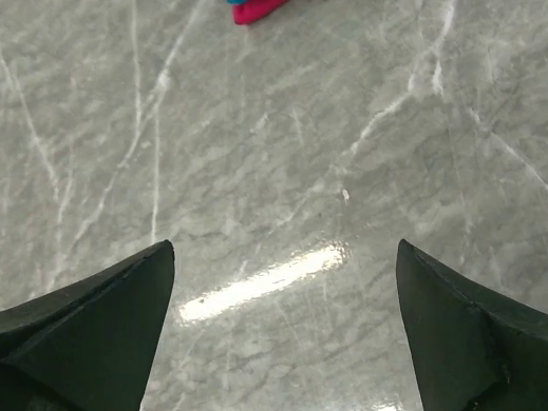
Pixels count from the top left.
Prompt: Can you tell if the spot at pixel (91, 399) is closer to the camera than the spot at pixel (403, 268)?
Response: yes

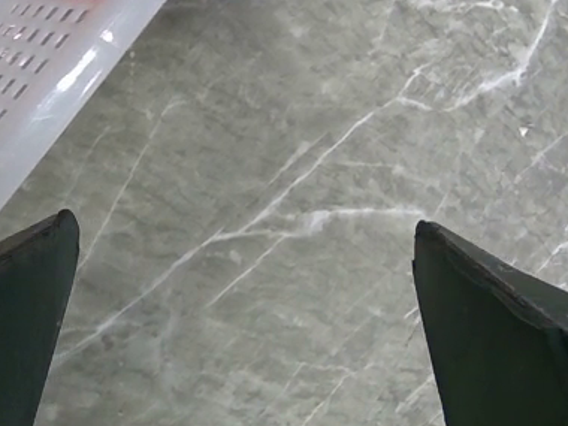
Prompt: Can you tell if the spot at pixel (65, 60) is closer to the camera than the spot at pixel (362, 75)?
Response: yes

